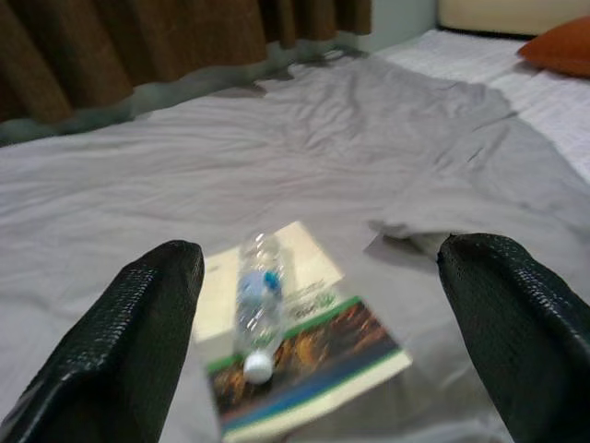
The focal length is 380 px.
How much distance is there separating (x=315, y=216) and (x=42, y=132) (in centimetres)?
80.9

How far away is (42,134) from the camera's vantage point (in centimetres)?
96.3

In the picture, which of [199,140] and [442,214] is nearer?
[442,214]

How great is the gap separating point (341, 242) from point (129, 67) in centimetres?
80.9

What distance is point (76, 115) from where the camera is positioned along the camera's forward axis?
0.979 m

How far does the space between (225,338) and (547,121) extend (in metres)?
0.779

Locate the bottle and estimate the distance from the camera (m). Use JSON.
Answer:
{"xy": [258, 305], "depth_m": 0.423}

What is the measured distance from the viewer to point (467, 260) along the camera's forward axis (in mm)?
87

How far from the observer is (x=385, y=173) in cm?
68.8

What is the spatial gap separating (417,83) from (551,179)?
52.7cm

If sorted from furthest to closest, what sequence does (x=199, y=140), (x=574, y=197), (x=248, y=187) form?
(x=199, y=140) > (x=248, y=187) > (x=574, y=197)

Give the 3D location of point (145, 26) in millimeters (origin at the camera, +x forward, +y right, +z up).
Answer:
(929, -384, 490)

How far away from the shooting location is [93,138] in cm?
93.6

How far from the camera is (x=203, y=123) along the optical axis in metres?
0.968

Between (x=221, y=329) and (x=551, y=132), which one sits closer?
(x=221, y=329)

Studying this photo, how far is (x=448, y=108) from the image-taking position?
2.792ft

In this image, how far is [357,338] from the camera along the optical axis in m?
0.417

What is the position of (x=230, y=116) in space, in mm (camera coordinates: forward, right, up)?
(984, -178, 277)
